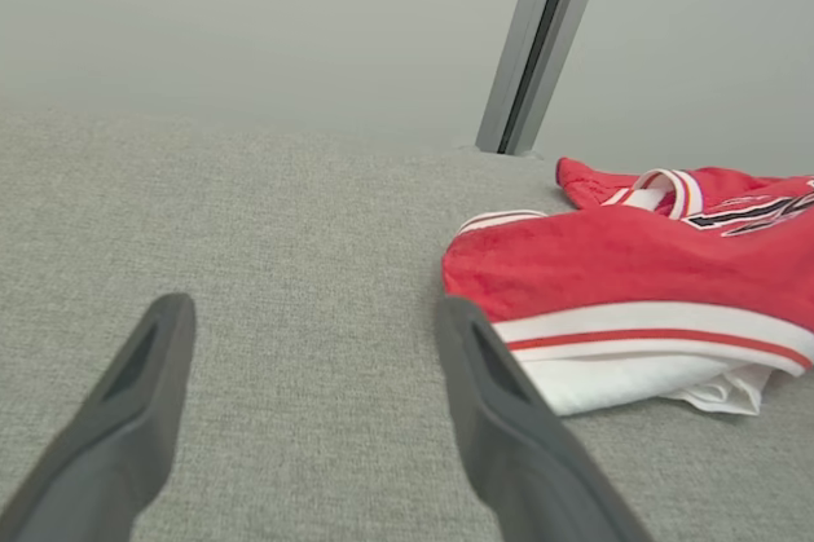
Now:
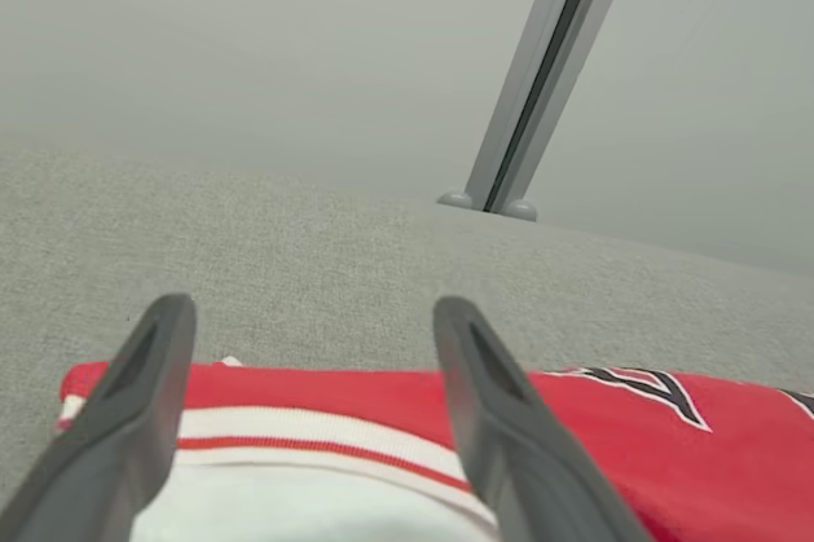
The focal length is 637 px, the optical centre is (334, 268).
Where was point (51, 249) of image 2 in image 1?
[105, 193]
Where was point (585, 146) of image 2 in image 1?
[590, 94]
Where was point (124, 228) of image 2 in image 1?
[167, 174]
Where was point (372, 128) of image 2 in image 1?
[382, 89]
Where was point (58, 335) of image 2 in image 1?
[123, 258]
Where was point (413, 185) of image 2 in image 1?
[425, 142]
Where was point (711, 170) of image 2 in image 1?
[714, 110]
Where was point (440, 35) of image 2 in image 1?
out of view
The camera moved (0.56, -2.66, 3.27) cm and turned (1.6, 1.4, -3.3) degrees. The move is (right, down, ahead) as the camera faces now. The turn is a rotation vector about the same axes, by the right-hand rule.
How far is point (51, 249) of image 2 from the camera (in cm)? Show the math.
In image 1: (105, 193)
Lens distortion: small
Without the rotation = (105, 193) rotated by (-1.6, -1.4, 3.3) degrees = (92, 197)
Parallax in y = 197 - 249 = -52 px
Pixels from centre = 197 - 268 = -71 px
Depth = (focal length · move down - pixels from centre · move ahead) / parallax = (637 · (-2.66) - (-71) · 3.27) / (-52) = (-1694.42 - (-232.17)) / (-52) = -1462.25 / (-52) = 28.1 cm
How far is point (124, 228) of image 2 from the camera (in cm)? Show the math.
In image 1: (167, 174)
Lens distortion: small
Without the rotation = (167, 174) rotated by (-1.6, -1.4, 3.3) degrees = (156, 182)
Parallax in y = 182 - 228 = -46 px
Pixels from centre = 182 - 268 = -86 px
Depth = (focal length · move down - pixels from centre · move ahead) / parallax = (637 · (-2.66) - (-86) · 3.27) / (-46) = (-1694.42 - (-281.22)) / (-46) = -1413.2 / (-46) = 30.7 cm
